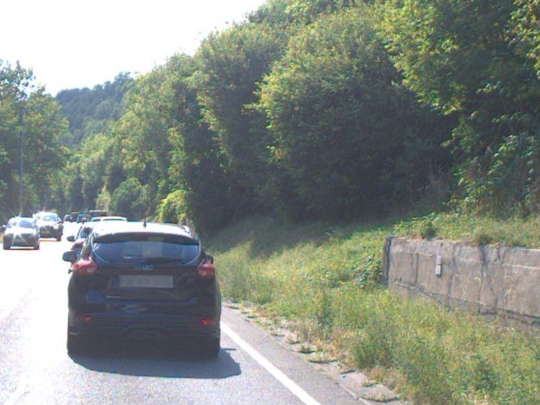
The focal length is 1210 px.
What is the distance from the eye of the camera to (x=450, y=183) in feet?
91.9

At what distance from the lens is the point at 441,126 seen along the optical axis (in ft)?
95.1

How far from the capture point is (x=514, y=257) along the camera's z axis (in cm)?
1471

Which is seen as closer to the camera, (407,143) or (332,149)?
(407,143)

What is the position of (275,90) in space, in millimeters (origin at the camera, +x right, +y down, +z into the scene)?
(163, -3108, 35301)

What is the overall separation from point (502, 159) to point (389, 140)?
28.7 feet

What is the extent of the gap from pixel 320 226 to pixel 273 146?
4158mm

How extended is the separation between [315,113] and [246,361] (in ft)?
68.7

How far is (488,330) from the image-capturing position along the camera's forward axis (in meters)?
14.7

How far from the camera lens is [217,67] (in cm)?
4225

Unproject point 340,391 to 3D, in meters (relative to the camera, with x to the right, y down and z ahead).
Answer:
(0.64, 1.65, 11.22)

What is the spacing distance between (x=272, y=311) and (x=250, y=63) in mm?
22473

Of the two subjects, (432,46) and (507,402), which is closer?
(507,402)

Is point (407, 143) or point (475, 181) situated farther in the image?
point (407, 143)

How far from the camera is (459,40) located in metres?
24.9

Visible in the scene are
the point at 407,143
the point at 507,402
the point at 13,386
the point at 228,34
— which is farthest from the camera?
the point at 228,34

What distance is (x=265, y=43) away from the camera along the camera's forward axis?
41.2 meters

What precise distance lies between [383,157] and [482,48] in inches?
432

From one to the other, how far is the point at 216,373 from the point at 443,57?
13349mm

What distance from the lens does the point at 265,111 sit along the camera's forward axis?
3792 cm

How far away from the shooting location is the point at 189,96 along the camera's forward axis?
51257 millimetres

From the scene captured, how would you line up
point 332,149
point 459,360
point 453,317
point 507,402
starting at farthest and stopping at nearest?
point 332,149
point 453,317
point 459,360
point 507,402

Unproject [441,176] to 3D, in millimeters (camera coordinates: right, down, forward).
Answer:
(3890, -569, 28345)
